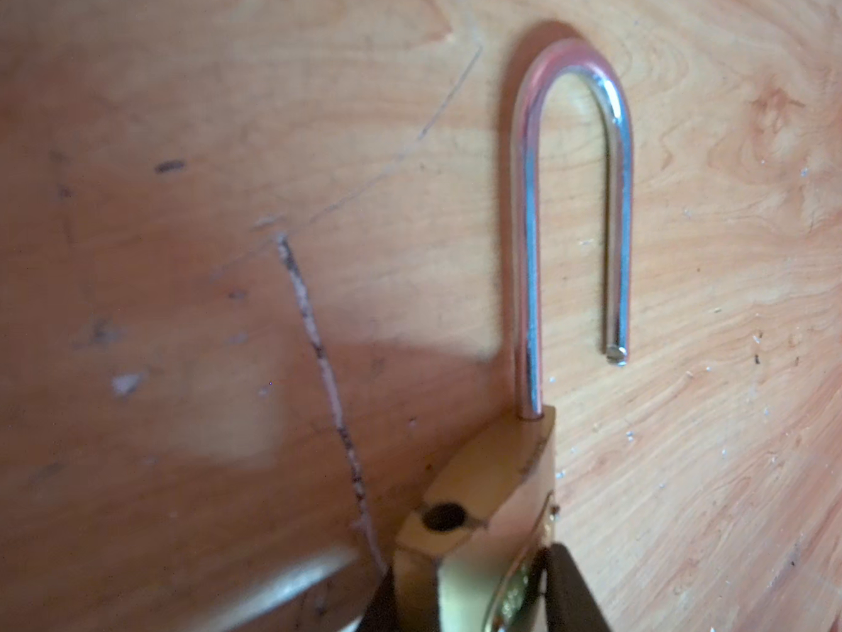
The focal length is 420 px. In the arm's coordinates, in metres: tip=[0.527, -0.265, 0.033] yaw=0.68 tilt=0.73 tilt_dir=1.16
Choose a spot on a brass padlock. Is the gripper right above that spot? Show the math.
Brass padlock: pixel (489, 608)
Where the gripper would land: (476, 569)
Error right in the picture ≈ -0.012 m (as if seen from straight overhead; perspective puts the point's pixel right of the landing spot)
Error up in the picture ≈ 0.008 m (as if seen from straight overhead; perspective puts the point's pixel below the landing spot)
Picture right, in the arm's axes = (cos(yaw), sin(yaw)) = (cos(0.68), sin(0.68)) = (0.778, 0.629)
Picture up, in the arm's axes = (-sin(yaw), cos(yaw)) = (-0.629, 0.778)
Move = error right · picture right + error up · picture up = -0.012 · (0.778, 0.629) + 0.008 · (-0.629, 0.778) = (-0.014, -0.001) m
New position = tip + move = (0.527, -0.265) + (-0.014, -0.001) = (0.513, -0.266) m
Length of the move = √((-0.014)² + (-0.001)²) = 0.014 m
Lined up (within 0.02 m)? 0.014 < 0.02, so yes
